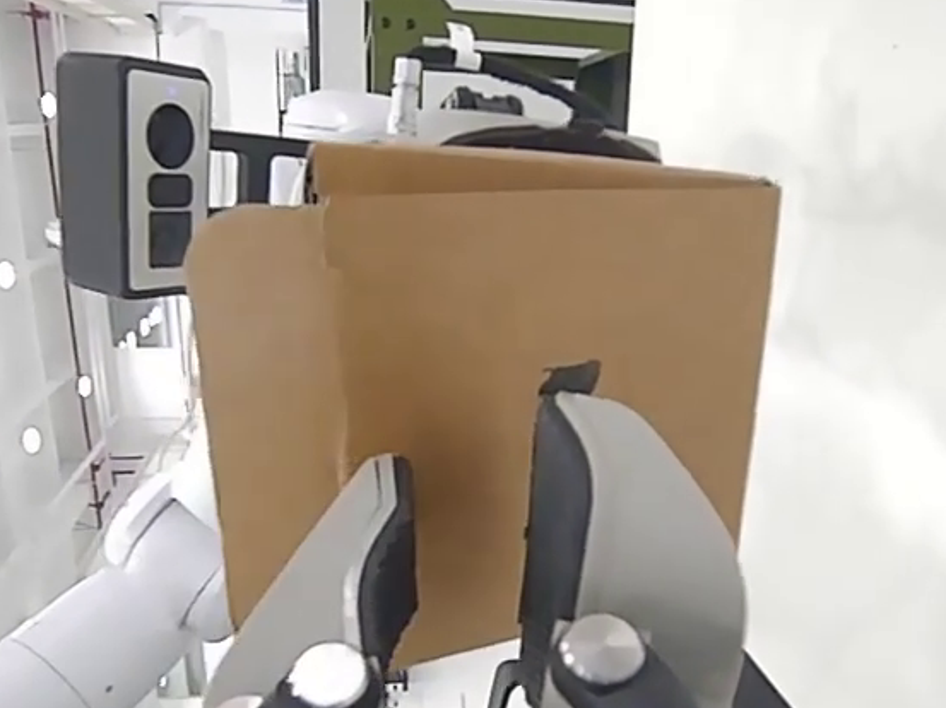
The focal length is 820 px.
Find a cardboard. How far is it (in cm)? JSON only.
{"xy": [404, 315], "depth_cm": 13.0}
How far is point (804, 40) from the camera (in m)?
0.370
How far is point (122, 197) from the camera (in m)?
0.221
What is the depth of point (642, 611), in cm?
9.5
